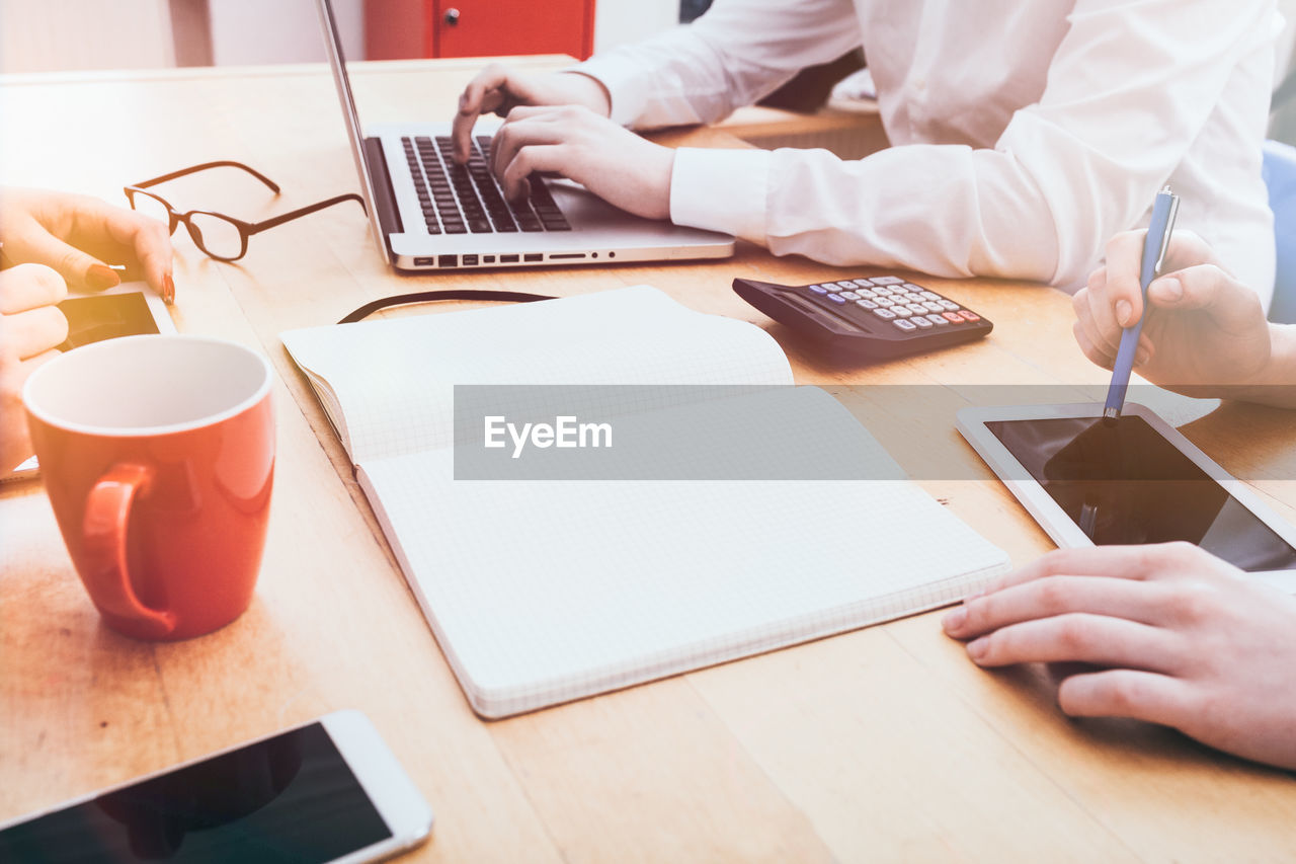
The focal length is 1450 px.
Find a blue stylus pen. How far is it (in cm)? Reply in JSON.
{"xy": [1144, 281], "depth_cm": 66.3}
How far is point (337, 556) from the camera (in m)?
0.55
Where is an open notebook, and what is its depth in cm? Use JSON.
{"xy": [625, 540], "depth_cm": 55.4}
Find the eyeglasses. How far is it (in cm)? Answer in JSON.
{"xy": [216, 225], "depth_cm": 83.8}
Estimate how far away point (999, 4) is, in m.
0.95
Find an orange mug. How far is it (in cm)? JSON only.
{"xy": [160, 475], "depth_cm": 47.3}
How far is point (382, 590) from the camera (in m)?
0.54
